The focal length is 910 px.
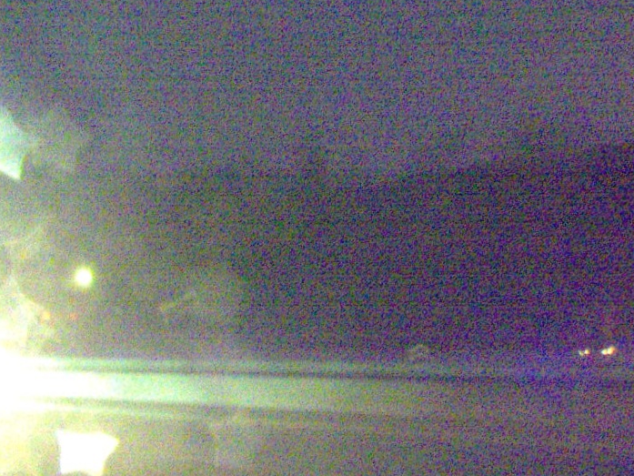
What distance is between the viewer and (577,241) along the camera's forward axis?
47.1 metres

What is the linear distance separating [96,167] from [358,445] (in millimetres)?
11979

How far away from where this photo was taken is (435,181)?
2234 inches

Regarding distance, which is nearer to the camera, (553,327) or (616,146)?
(553,327)

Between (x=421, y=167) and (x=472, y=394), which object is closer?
(x=472, y=394)

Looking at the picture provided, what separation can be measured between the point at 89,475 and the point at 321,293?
41.4 meters

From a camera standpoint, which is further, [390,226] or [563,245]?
[390,226]

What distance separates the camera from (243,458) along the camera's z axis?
12.1 m

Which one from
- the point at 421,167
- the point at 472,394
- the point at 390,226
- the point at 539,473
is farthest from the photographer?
the point at 390,226

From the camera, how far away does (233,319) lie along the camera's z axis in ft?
192

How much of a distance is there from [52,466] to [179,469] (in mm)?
1648

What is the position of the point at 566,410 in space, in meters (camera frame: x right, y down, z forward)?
(3.85, 2.61, 14.12)

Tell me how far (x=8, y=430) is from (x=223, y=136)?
16.0 meters

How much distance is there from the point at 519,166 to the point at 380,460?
43.4 metres

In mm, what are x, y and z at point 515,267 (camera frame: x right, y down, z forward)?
(9903, 1499, 46304)

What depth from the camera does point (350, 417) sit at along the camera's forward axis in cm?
1654

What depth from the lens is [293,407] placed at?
17511 millimetres

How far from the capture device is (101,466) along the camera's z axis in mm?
11202

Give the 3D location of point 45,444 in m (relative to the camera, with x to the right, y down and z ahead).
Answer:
(-4.24, 3.12, 13.70)

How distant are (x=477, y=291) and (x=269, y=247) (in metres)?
14.0

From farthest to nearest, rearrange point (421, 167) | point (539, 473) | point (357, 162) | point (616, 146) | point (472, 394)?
1. point (357, 162)
2. point (616, 146)
3. point (421, 167)
4. point (472, 394)
5. point (539, 473)

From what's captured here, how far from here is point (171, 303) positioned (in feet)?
215

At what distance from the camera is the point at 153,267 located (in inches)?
3063
